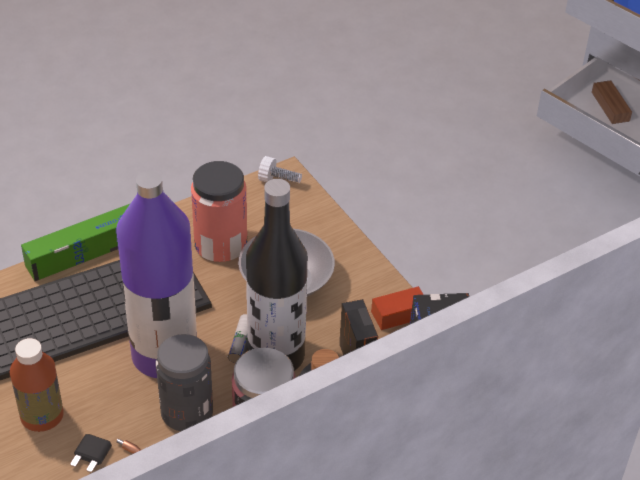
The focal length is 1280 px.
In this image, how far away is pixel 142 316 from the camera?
1592mm

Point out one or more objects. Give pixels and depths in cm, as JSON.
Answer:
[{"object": "box", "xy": [72, 245], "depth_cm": 178.2}, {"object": "charger", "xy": [91, 451], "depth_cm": 157.4}]

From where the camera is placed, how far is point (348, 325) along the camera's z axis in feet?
5.405

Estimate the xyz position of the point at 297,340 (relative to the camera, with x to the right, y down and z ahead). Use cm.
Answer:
(-2.9, 12.9, 164.9)

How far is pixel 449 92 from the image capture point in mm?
3305

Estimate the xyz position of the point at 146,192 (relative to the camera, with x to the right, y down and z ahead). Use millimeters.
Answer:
(-200, -55, 1478)

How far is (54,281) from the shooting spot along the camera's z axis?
177.1 cm

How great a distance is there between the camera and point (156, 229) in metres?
1.501

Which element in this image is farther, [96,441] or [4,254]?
[4,254]

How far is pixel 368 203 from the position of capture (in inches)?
118.26

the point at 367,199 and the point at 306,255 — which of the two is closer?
the point at 306,255

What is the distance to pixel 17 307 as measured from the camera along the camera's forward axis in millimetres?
1731

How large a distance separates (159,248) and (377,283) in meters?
0.403

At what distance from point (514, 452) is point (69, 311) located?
2.255 ft

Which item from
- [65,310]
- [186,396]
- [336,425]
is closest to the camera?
[336,425]

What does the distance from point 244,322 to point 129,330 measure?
16.1 centimetres

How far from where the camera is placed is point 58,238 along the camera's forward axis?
1.787m

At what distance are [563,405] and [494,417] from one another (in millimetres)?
105
